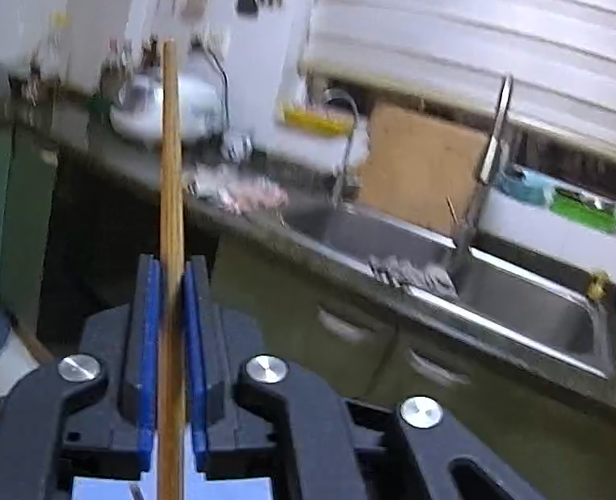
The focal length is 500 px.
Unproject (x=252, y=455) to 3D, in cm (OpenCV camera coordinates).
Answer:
(-0.7, 3.3, 7.5)

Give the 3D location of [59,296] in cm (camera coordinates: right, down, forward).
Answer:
(-71.3, 15.8, 132.4)

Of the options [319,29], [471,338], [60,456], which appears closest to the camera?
[60,456]

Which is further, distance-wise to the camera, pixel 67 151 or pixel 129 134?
pixel 129 134

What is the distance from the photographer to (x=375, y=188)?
4.334 feet

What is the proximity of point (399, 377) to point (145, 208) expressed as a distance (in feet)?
2.147

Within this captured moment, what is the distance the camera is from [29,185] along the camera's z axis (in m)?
1.320

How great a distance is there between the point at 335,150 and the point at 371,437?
1.396m

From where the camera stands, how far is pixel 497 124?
88.3cm

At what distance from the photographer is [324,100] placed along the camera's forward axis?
1538 mm

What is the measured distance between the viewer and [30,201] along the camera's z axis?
1333 mm

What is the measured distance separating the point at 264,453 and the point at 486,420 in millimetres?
792

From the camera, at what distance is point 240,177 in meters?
1.203

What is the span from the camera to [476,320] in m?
0.816

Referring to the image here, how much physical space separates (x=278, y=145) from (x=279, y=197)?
1.369 ft

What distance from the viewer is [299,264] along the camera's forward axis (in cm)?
88.5

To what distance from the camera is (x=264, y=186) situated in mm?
1177

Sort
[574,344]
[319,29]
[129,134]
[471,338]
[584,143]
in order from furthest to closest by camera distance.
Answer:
1. [319,29]
2. [129,134]
3. [584,143]
4. [574,344]
5. [471,338]

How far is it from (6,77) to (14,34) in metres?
0.321

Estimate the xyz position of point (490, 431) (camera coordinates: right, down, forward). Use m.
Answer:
(0.318, 0.307, 0.756)

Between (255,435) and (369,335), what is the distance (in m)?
0.784

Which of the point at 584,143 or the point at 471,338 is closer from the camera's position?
the point at 471,338

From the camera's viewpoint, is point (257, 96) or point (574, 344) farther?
point (257, 96)
